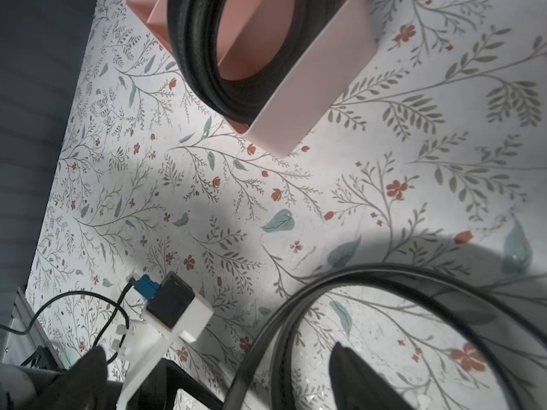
What's the depth to the surface at 307,64? Tell me briefly.
Close to 19.9 centimetres.
Based on this photo, what's the distance between the surface at 16,201 and the surface at 19,50? Tell me briefly.
Roughly 28.5 centimetres in a straight line.
From where the camera sits, does the surface at 499,277 lie nearer than the surface at 16,201?
Yep
I need to know: is the surface at 31,278 nearer the camera than the surface at 19,50 is?
Nope
Need depth of the surface at 52,96 from the camera. Tell me briefly.
About 50.1 centimetres from the camera.
